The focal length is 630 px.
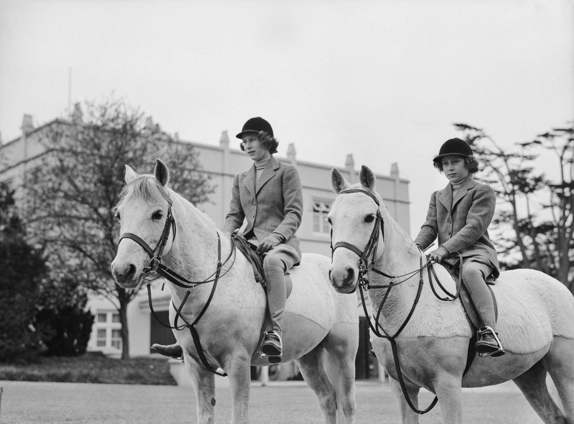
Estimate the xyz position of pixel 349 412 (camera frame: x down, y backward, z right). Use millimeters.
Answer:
(2084, -6504, 654)

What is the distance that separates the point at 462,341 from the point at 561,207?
26208mm

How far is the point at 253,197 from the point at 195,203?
21.8m

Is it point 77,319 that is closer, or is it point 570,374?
point 570,374

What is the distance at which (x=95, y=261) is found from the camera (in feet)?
84.0

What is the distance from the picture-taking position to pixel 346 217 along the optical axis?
469cm

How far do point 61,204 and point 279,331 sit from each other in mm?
22657

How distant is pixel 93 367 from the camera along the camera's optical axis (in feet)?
77.4

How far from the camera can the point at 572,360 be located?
575cm

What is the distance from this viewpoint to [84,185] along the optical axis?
26562mm

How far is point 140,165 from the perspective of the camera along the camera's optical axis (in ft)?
86.9

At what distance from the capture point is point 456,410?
4.73 metres

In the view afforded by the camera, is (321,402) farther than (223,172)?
No

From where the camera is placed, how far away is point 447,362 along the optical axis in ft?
16.0

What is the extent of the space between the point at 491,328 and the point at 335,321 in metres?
2.18

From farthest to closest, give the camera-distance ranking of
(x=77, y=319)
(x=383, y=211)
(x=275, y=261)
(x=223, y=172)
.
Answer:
(x=223, y=172) > (x=77, y=319) > (x=275, y=261) > (x=383, y=211)

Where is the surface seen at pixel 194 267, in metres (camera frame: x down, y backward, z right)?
(0.49, -5.51, -0.82)

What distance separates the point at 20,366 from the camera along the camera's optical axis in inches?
901

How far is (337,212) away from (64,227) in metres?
23.7

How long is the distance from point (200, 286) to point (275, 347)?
86cm

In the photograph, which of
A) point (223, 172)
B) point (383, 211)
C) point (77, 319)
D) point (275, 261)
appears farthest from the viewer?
point (223, 172)

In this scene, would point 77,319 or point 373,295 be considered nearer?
point 373,295

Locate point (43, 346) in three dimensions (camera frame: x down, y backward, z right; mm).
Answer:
(5394, -25016, -9730)
